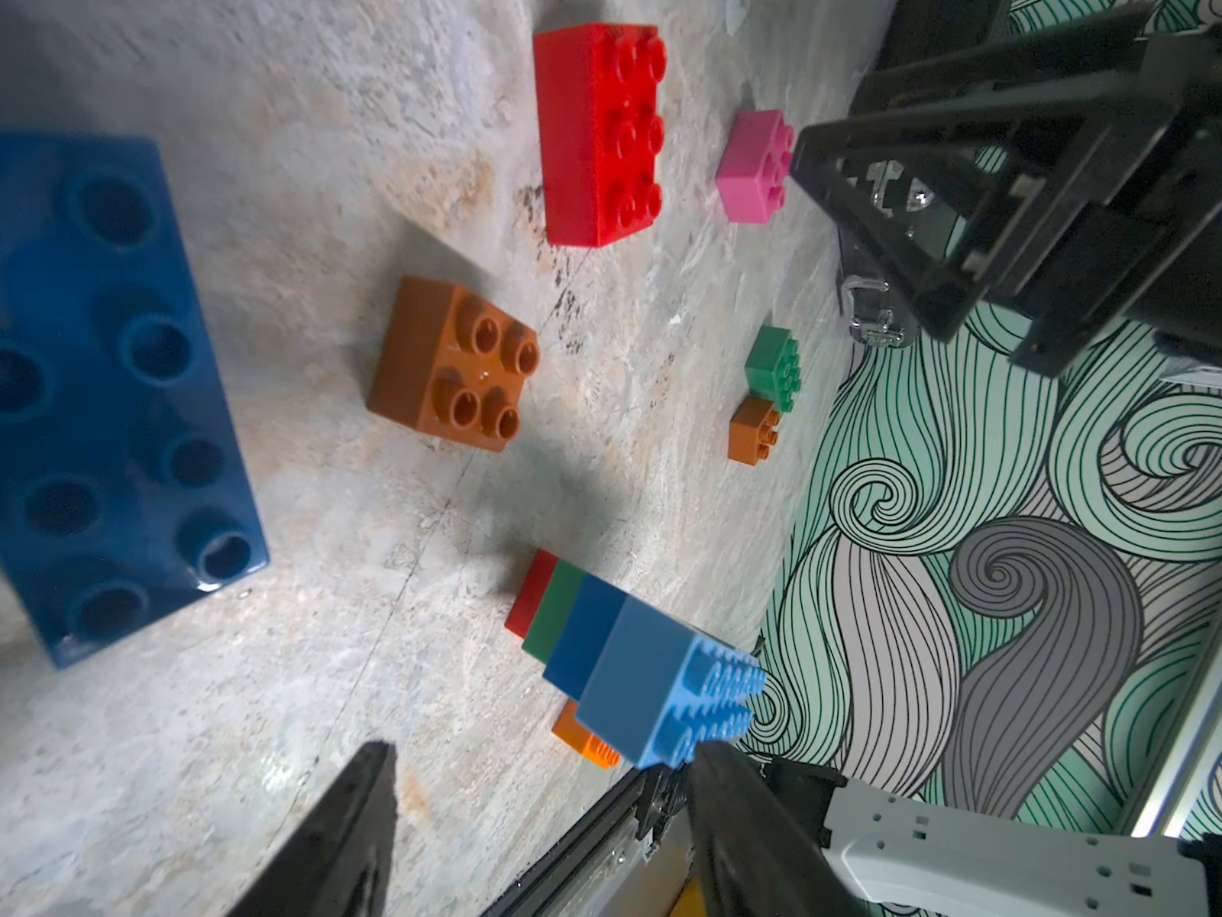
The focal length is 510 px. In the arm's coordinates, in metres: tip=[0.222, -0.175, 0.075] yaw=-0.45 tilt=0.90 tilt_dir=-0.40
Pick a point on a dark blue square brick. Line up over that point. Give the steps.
Dark blue square brick: pixel (5, 250)
Spot straight below the gripper: (335, 600)
Offset right in the picture: about -0.041 m
Offset up in the picture: about 0.082 m
Picture right, in the arm's axes = (cos(yaw), sin(yaw)) = (cos(-0.45), sin(-0.45)) = (0.900, -0.435)
Picture up, in the arm's axes = (-sin(yaw), cos(yaw)) = (0.435, 0.900)
Move = offset right * picture right + offset up * picture up = -0.041 * (0.900, -0.435) + 0.082 * (0.435, 0.900) = (-0.001, 0.092) m
Goal = tip + move = (0.222, -0.175) + (-0.001, 0.092) = (0.221, -0.083) m
Distance to move = sqrt((-0.001)^2 + 0.092^2) = 0.092 m
Lined up already (within 0.02 m)? 0.092 >= 0.02, so no
